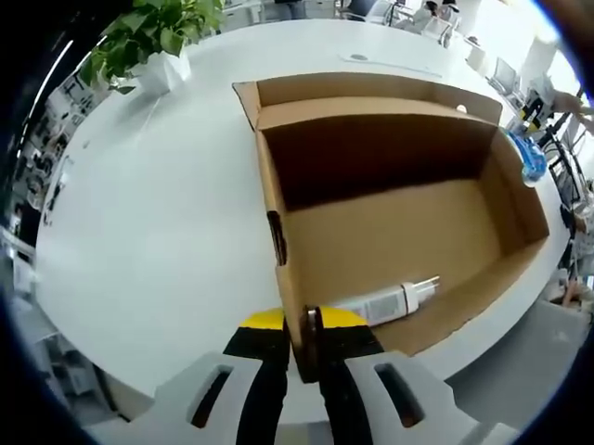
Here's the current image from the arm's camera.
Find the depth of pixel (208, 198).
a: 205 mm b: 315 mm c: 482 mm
a: 205 mm
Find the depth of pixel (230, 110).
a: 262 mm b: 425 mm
a: 262 mm
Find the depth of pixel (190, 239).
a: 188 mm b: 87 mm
a: 188 mm
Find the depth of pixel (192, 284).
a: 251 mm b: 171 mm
b: 171 mm
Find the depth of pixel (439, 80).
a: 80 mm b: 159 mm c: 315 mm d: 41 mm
c: 315 mm
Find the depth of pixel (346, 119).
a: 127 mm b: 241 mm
a: 127 mm
